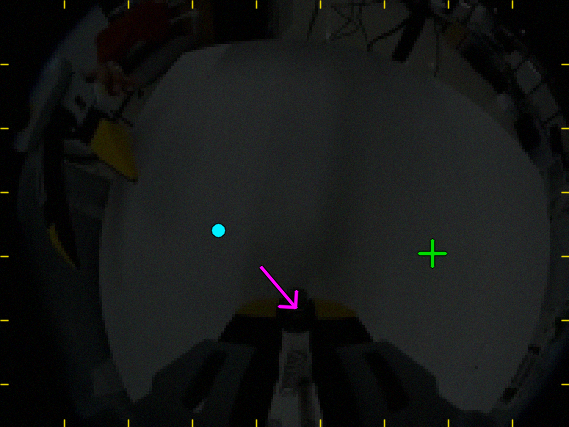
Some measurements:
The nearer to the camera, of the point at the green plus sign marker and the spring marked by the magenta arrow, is the spring marked by the magenta arrow.
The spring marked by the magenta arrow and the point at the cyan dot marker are 0.090m apart.
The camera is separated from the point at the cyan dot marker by 0.150m.
